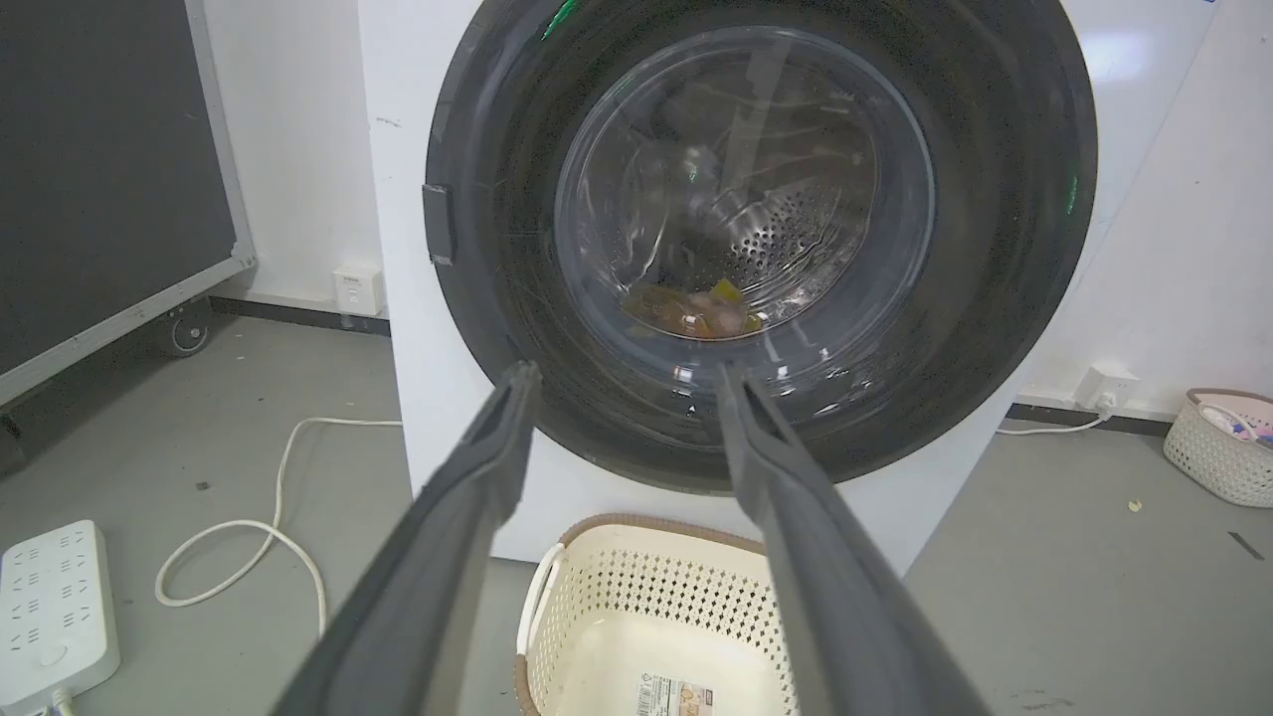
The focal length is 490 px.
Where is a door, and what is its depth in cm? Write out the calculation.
Position in the image: (996, 199)
Edges: (427, 247), (1082, 247)
Size in pixels = 1082 - 427 = 655 px
Real size ≈ 49.5 cm
Distance from the camera = focal length * real size / size in pixels = 490 * 49.5 / 655 = 37.0 cm
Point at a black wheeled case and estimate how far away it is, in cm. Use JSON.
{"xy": [98, 170], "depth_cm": 70.7}
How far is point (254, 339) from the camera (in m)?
1.074
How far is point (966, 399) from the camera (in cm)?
40.8
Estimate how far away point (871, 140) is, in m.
0.376
